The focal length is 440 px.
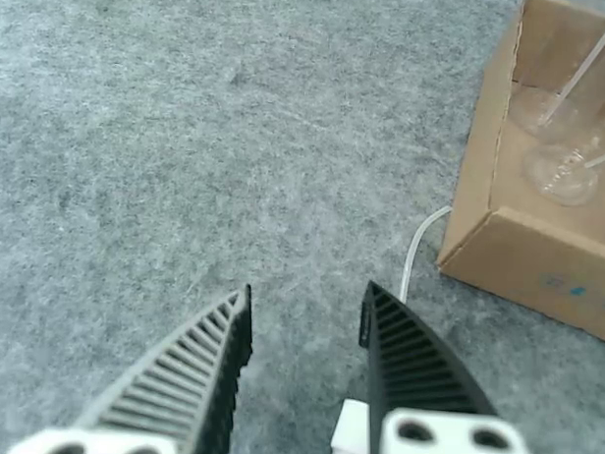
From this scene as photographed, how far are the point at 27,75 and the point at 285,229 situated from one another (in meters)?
0.155

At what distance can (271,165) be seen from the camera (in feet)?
0.692

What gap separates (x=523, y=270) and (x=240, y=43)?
0.184 metres

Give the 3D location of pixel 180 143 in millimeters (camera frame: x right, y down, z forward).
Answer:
(-59, -40, 213)

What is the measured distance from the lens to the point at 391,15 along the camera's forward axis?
0.263 metres

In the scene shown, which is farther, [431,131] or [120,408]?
[431,131]

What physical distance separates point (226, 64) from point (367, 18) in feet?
0.293

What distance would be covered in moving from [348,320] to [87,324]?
0.103 m

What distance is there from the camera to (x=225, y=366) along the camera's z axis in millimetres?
98

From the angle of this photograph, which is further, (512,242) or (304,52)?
(304,52)

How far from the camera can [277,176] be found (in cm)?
20.8

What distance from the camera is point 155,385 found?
8.8 centimetres

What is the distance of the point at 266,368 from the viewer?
0.561ft

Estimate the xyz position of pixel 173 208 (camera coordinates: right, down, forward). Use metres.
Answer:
(-0.058, -0.008, 0.198)

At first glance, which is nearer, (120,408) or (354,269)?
(120,408)

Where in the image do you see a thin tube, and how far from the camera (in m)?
(413, 249), 0.196 m

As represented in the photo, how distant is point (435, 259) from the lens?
7.68 inches

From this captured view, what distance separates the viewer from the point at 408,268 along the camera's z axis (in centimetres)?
19.2
